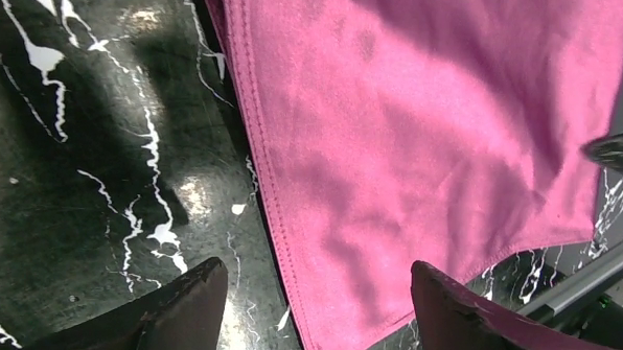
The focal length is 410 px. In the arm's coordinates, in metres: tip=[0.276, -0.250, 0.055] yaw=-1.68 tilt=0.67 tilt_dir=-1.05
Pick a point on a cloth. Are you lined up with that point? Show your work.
Cloth: pixel (423, 99)
Where the gripper would land if lowered vertically: (270, 221)
Offset right in the image ≈ 0.083 m
Offset up in the image ≈ 0.045 m
Image right, in the arm's axes = (cos(yaw), sin(yaw)) = (cos(-1.68), sin(-1.68)) = (-0.109, -0.994)
Image up, in the arm's axes = (-sin(yaw), cos(yaw)) = (0.994, -0.109)
Move = offset right × image right + offset up × image up = 0.083 × (-0.109, -0.994) + 0.045 × (0.994, -0.109) = (0.036, -0.087) m
Target = tip + move = (0.276, -0.250) + (0.036, -0.087) = (0.312, -0.337) m
Distance to move = √(0.036² + (-0.087)²) = 0.094 m
Lined up (within 0.02 m)? 0.094 ≥ 0.02, so no
